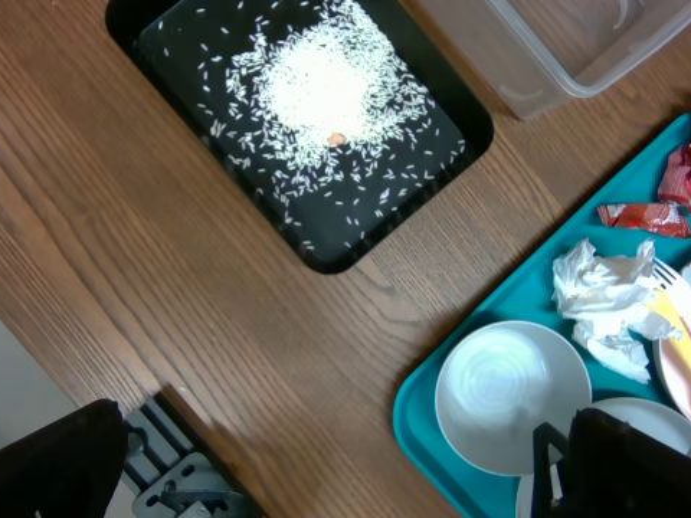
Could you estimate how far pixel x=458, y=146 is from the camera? about 40.1cm
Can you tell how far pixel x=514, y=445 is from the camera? about 38.3cm
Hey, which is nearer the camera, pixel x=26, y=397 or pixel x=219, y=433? pixel x=219, y=433
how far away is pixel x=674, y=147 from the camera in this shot about 40.9cm
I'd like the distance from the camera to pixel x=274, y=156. about 38.9cm
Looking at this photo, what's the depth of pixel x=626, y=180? about 40.6cm
